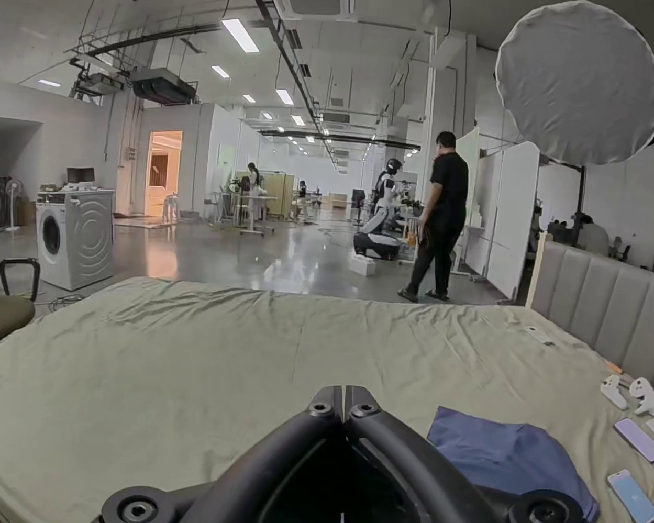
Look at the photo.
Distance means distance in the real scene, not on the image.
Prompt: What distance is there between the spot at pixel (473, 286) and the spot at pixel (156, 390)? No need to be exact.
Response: Approximately 3.6 m

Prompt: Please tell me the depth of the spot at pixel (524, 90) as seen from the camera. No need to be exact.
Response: Approximately 1.1 m

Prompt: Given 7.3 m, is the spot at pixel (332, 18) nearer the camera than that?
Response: Yes

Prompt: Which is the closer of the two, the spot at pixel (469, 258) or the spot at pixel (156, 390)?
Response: The spot at pixel (156, 390)

